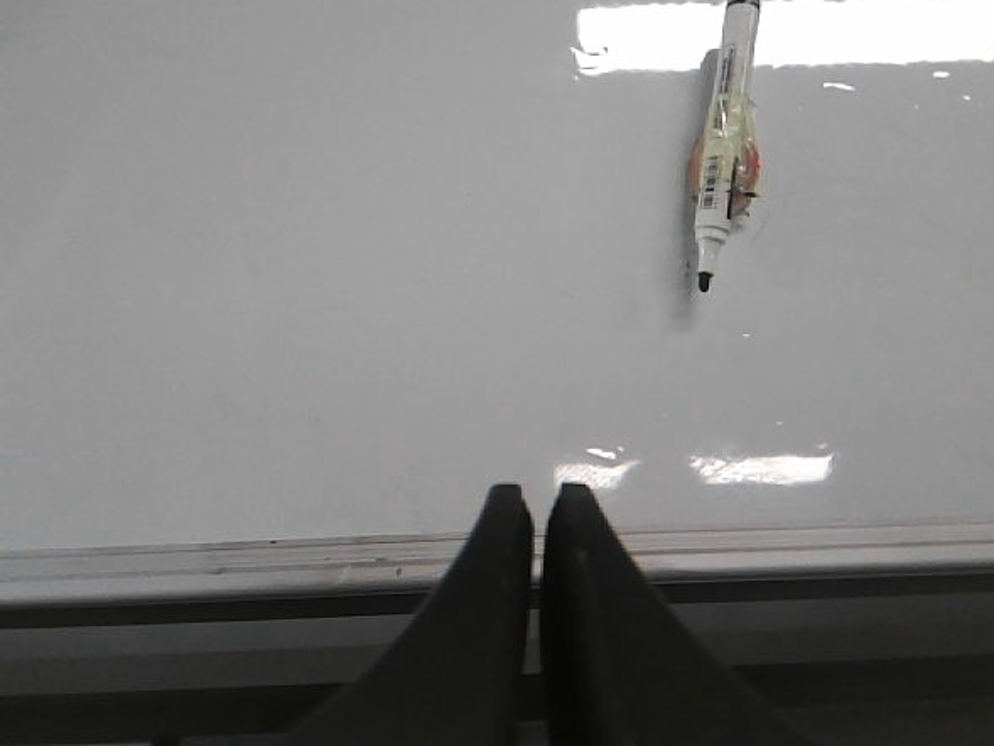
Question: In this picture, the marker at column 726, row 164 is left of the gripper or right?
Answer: I'm going with right.

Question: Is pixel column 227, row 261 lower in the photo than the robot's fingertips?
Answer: No.

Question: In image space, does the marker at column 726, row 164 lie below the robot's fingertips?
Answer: No.

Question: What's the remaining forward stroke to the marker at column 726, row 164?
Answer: 0.243 m along the approach axis.

